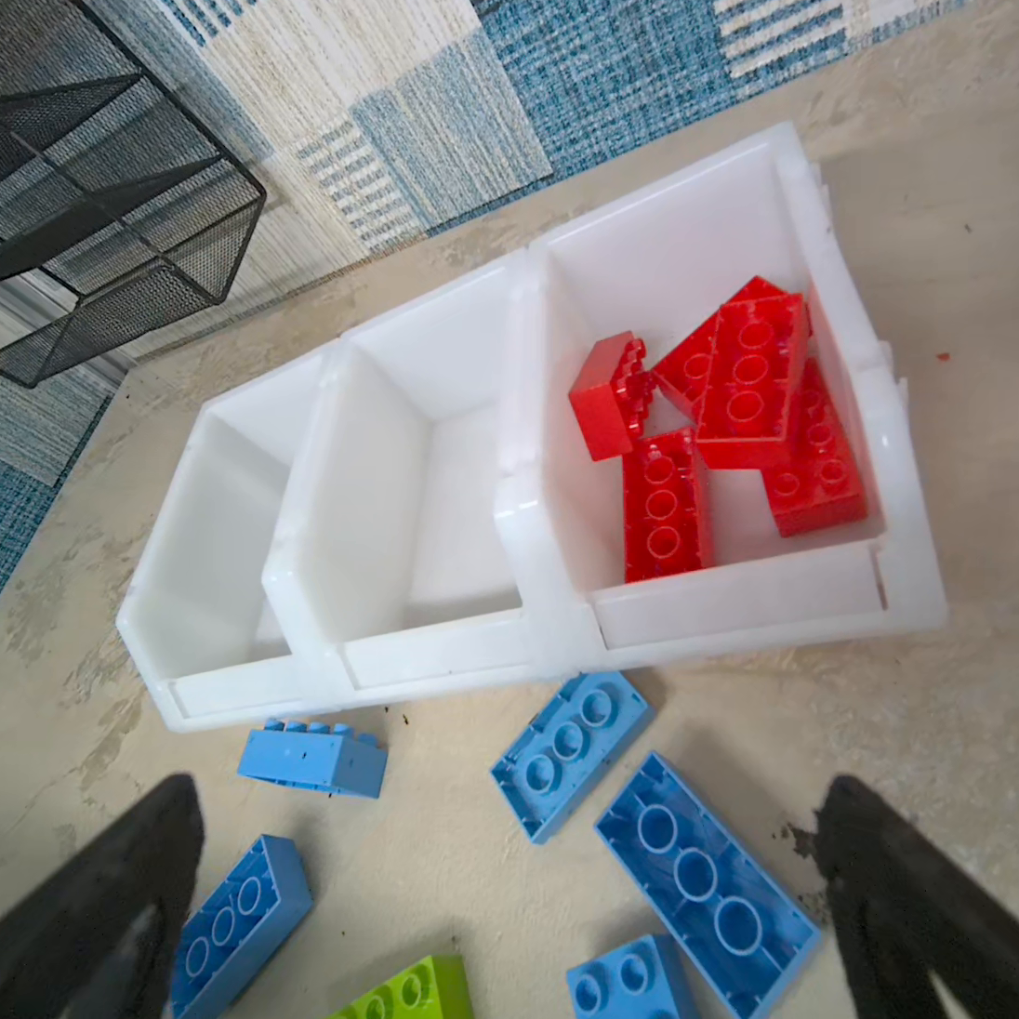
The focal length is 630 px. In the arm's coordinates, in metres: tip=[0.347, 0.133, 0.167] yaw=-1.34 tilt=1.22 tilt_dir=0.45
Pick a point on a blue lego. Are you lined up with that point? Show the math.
Blue lego: pixel (735, 922)
Where the gripper would land if lowered straight down: (737, 918)
Gap right in the image: about -0.001 m
Gap up in the image: about -0.002 m
Image right, in the arm's axes = (cos(yaw), sin(yaw)) = (cos(-1.34), sin(-1.34)) = (0.229, -0.973)
Image up, in the arm's axes = (-sin(yaw), cos(yaw)) = (0.973, 0.229)
Move = gap right * image right + gap up * image up = -0.001 * (0.229, -0.973) + (-0.002) * (0.973, 0.229) = (-0.002, 0.001) m
Target = tip + move = (0.347, 0.133) + (-0.002, 0.001) = (0.345, 0.134) m
Distance to move = sqrt((-0.002)^2 + 0.001^2) = 0.002 m
Lined up (within 0.02 m)? 0.002 < 0.02, so yes
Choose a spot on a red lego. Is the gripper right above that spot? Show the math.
Red lego: pixel (661, 469)
Where the gripper would land if lowered straight down: (737, 918)
Gap right in the image: about 0.006 m (measured in the arm's xy plane; from this camera angle, the point appears left of the landing spot)
Gap up in the image: about 0.148 m
Image right, in the arm's axes = (cos(yaw), sin(yaw)) = (cos(-1.34), sin(-1.34)) = (0.229, -0.973)
Image up, in the arm's axes = (-sin(yaw), cos(yaw)) = (0.973, 0.229)
Move = gap right * image right + gap up * image up = 0.006 * (0.229, -0.973) + 0.148 * (0.973, 0.229) = (0.145, 0.028) m
Target = tip + move = (0.347, 0.133) + (0.145, 0.028) = (0.492, 0.161) m
Distance to move = sqrt(0.145^2 + 0.028^2) = 0.148 m
Lined up (within 0.02 m)? 0.148 >= 0.02, so no
